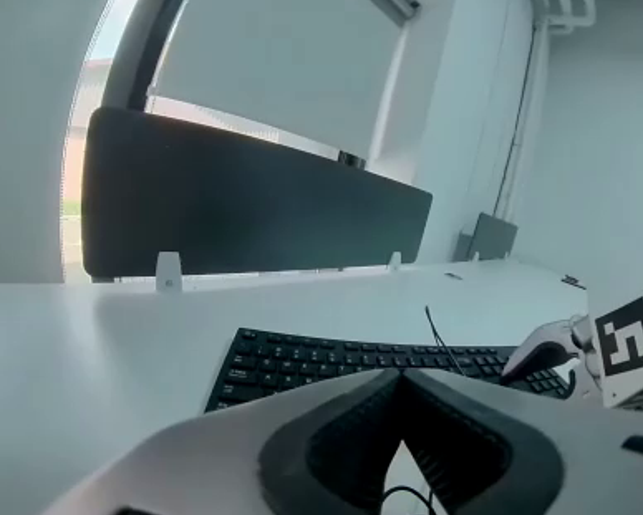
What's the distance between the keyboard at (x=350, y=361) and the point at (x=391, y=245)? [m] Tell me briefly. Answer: The distance from the keyboard at (x=350, y=361) to the point at (x=391, y=245) is 0.459 metres.
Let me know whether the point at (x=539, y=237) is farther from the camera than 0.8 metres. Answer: Yes
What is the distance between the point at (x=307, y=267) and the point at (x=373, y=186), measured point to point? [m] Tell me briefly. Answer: The Euclidean distance from the point at (x=307, y=267) to the point at (x=373, y=186) measures 0.235 metres.
